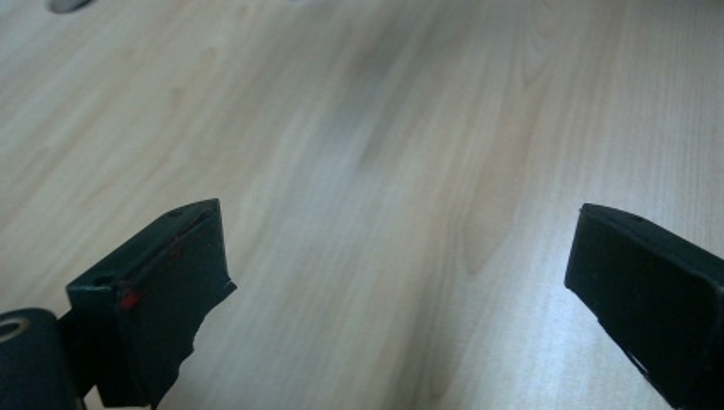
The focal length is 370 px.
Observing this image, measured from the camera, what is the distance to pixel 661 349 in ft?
0.219

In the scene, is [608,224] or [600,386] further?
[600,386]

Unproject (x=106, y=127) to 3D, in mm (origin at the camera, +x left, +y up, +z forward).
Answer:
(174, 53, 251)

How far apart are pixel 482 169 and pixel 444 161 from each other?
0.83 inches

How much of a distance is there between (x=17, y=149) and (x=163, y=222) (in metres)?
0.261

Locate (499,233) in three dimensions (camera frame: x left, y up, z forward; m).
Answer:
(-0.070, -0.014, 0.188)

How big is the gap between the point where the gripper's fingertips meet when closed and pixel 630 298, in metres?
0.061

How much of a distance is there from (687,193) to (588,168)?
47 mm

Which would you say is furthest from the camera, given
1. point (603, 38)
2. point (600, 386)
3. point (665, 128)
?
point (603, 38)

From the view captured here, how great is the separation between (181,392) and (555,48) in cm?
29.0

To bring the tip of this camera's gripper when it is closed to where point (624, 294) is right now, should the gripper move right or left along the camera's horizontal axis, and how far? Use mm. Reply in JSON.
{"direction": "right", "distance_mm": 43}

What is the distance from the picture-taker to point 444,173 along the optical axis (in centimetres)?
20.7

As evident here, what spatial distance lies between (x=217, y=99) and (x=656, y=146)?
267mm

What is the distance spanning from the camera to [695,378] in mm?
61

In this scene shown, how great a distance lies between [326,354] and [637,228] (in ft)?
0.445

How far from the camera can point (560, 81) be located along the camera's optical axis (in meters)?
0.228

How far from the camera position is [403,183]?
0.677 ft

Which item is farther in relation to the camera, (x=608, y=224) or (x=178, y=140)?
(x=178, y=140)

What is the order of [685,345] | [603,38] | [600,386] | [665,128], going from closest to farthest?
1. [685,345]
2. [600,386]
3. [665,128]
4. [603,38]

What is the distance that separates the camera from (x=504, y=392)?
6.14 inches

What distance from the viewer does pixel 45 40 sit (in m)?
0.304

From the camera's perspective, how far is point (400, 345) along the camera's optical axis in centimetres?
16.8

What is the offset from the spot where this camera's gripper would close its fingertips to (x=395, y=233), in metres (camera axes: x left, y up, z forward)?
(-0.008, -0.007, 0.080)

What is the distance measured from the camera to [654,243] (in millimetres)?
68

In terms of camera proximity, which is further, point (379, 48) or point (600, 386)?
point (379, 48)

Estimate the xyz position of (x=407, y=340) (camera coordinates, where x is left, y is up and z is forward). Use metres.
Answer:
(-0.021, -0.062, 0.169)

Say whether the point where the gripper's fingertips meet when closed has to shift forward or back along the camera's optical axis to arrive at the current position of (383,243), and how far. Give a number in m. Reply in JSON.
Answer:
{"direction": "forward", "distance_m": 0.078}
